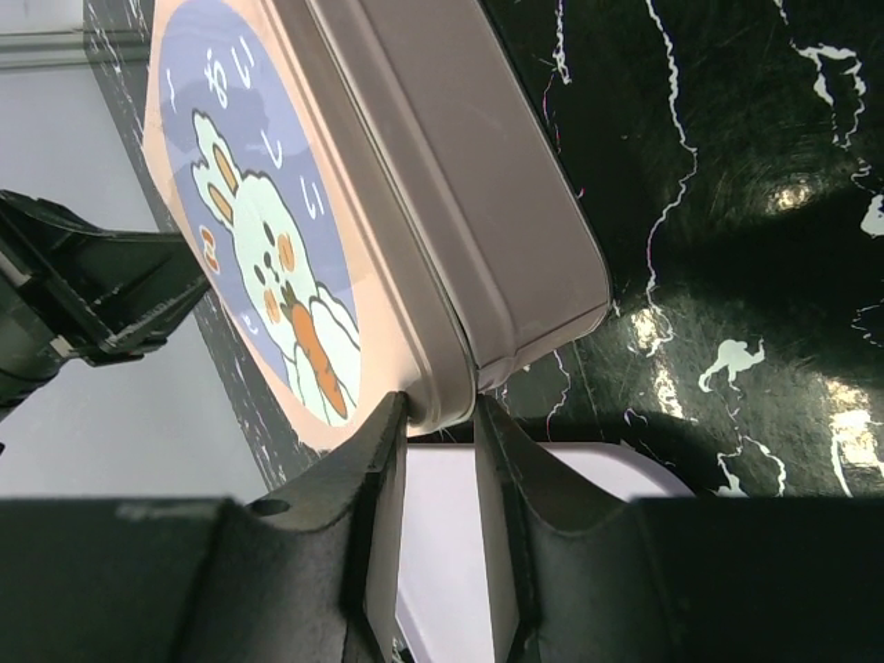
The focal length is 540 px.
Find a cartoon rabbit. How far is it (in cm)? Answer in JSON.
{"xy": [314, 332], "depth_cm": 19.4}
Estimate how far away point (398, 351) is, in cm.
13.7
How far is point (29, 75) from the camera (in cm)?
63.1
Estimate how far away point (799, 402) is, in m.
0.136
